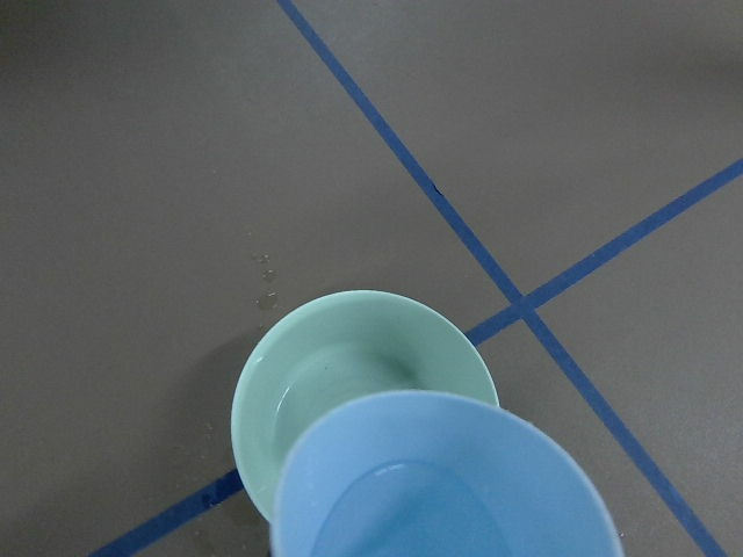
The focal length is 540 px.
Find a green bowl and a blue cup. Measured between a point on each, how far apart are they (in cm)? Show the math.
Green bowl: pixel (344, 347), depth ≈ 28.1 cm
Blue cup: pixel (403, 472), depth ≈ 17.4 cm
Difference in the image plane ≈ 3.6 cm
Depth difference = 28.1 − 17.4 = 10.7 cm
Total distance = √(difference in the image plane² + depth difference²) = √(3.6² + 10.7²) = 11.3 cm
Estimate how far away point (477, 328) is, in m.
0.311
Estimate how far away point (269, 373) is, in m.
0.254
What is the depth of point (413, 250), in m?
0.329
